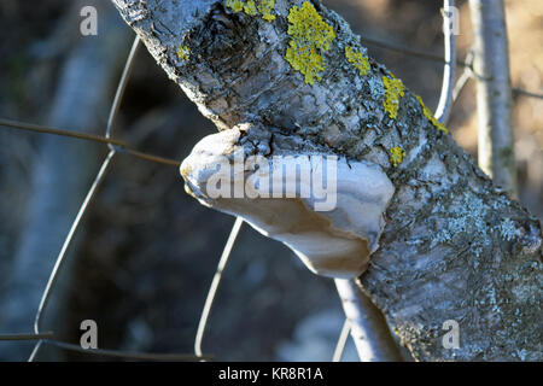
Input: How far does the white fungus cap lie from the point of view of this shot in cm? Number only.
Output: 42.4
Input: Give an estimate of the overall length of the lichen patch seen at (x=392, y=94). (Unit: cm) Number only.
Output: 2.3
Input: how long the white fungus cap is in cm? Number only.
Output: 10.4
